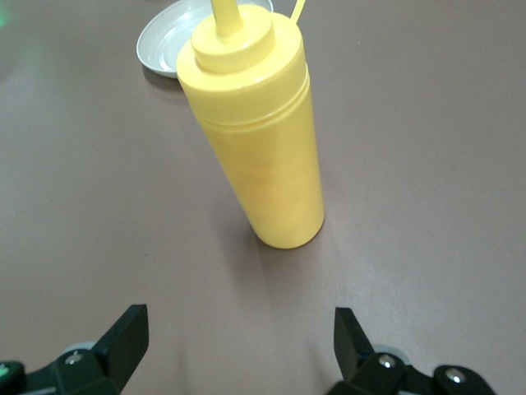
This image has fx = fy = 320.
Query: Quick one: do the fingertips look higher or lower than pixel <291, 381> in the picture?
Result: In the picture, the fingertips appear higher than pixel <291, 381>.
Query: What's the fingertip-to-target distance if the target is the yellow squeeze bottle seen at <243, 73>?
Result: Around 11.6 cm, I'd say.
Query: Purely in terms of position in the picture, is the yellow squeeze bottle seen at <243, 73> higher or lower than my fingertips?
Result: In the picture, the yellow squeeze bottle seen at <243, 73> appears higher than the fingertips.
